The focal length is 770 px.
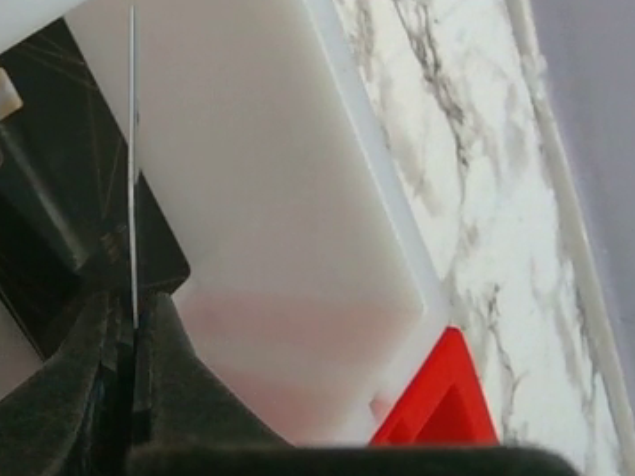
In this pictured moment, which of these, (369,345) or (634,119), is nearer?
(369,345)

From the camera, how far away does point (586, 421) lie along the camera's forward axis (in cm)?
47.6

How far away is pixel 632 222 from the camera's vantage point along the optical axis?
470 millimetres

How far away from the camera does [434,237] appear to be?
13.61 inches

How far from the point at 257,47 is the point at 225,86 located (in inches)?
0.63

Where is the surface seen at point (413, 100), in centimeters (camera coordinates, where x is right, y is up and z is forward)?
(3.8, 5.7, 33.1)

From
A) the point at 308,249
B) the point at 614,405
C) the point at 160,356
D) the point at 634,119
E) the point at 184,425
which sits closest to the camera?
the point at 184,425

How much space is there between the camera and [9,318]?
0.605 feet

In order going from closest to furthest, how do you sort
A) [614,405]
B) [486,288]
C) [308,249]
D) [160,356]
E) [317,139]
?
[160,356] < [317,139] < [308,249] < [486,288] < [614,405]

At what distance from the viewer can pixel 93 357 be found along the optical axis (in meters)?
0.101

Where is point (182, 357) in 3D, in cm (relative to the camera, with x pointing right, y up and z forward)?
(-1.8, -1.6, 10.4)

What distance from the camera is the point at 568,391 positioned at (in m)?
0.455

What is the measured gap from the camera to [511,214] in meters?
0.400

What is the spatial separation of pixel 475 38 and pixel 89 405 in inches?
12.62

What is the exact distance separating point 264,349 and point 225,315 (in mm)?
23

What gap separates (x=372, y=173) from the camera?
17.2cm

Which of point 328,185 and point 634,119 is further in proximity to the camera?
point 634,119

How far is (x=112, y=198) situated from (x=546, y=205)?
28.3 cm

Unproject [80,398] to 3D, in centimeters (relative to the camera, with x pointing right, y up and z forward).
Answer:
(-2.7, -1.9, 8.7)

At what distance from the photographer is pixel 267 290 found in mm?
211

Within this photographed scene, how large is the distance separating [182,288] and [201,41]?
0.268 feet

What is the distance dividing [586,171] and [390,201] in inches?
12.39
